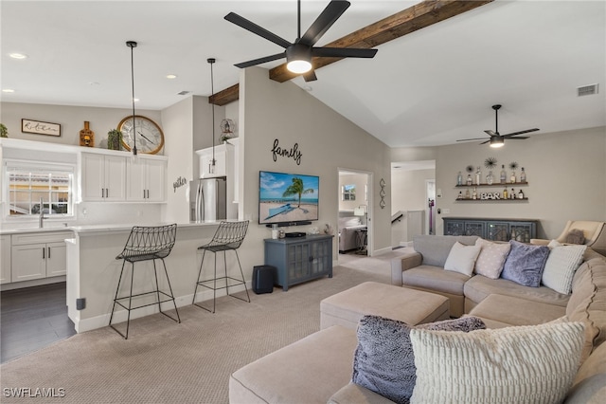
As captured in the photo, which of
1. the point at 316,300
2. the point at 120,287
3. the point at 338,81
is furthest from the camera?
the point at 338,81

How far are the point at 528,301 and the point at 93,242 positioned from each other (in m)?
4.17

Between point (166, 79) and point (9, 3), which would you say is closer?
point (9, 3)

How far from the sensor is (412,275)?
3.87 metres

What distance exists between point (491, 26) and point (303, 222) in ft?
12.4

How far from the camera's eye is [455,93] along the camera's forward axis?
515 centimetres

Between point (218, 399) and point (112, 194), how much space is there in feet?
15.7

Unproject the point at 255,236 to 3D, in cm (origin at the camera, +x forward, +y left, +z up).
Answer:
(493, 74, -53)

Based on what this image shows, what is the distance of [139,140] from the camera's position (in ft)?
20.4

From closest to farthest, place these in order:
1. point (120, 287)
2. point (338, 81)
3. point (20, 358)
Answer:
point (20, 358) → point (120, 287) → point (338, 81)

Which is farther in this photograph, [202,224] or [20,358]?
[202,224]

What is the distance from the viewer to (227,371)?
98.3 inches

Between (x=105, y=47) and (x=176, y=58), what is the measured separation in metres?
0.79

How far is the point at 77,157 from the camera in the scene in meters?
5.68

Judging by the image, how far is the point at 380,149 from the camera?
307 inches

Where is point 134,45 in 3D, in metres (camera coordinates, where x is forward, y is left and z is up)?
(3.61, 1.90, 1.76)

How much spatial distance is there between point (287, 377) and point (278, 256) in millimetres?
3324

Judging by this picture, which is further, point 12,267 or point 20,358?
point 12,267

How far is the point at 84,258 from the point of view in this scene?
3262 millimetres

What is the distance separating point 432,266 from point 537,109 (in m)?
3.67

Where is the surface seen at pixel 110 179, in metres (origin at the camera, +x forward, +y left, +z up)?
(5.71, 3.44, 0.40)

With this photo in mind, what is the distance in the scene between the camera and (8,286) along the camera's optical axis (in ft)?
15.2

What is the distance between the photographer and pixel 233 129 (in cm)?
538
